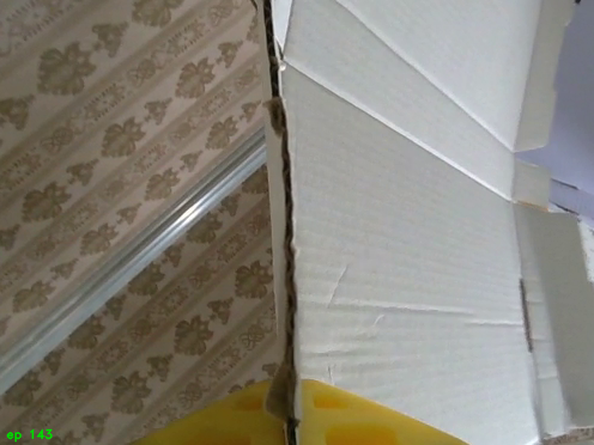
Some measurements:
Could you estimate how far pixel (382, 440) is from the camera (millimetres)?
70

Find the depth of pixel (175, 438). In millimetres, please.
68

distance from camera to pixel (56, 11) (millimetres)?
468

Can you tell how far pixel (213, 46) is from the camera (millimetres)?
655

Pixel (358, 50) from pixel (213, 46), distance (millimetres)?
557

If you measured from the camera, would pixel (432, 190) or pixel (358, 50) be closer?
pixel (358, 50)

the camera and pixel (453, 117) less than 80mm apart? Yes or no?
No.

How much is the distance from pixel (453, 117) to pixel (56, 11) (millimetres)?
443

